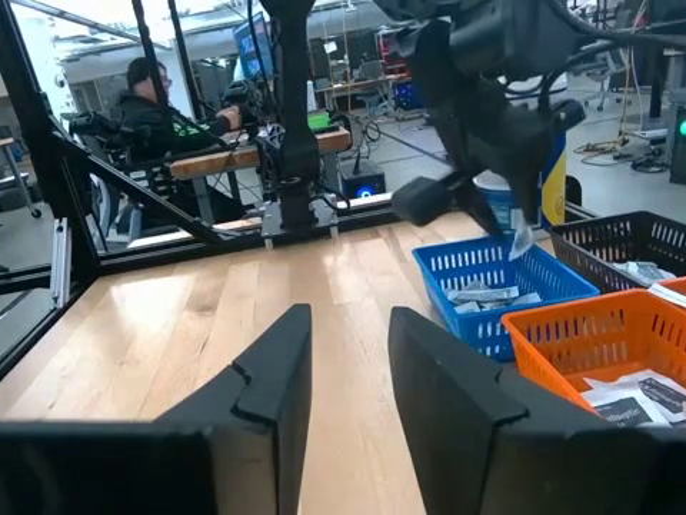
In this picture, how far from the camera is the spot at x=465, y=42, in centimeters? 36.2 centimeters, roughly.
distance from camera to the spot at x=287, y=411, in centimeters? Depth: 6.6 centimeters.
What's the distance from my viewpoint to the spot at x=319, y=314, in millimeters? Its depth is about 532 millimeters.
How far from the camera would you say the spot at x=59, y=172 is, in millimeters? I'd say 620 millimeters.
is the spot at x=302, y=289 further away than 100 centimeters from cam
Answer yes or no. No
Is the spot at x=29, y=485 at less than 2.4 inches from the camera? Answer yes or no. Yes
